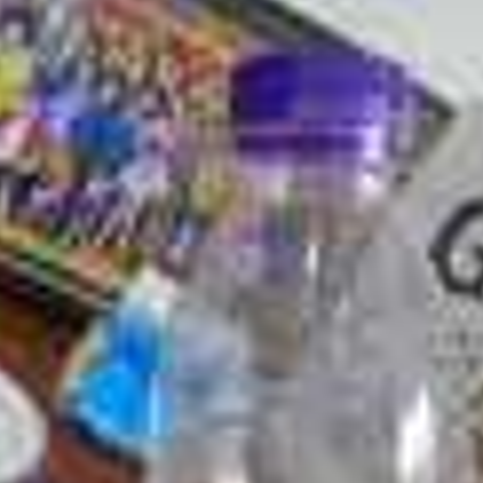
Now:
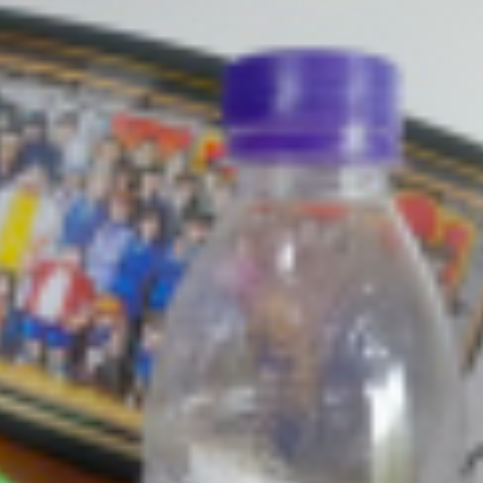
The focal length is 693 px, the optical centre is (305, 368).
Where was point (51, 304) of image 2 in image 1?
[8, 148]
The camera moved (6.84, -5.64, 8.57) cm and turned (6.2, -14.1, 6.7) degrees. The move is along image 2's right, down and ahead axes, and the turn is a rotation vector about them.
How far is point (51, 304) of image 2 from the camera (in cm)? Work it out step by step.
Match in image 1: (8, 148)
Lens distortion: too large to triangulate
Estimated depth ≈ 53.6 cm
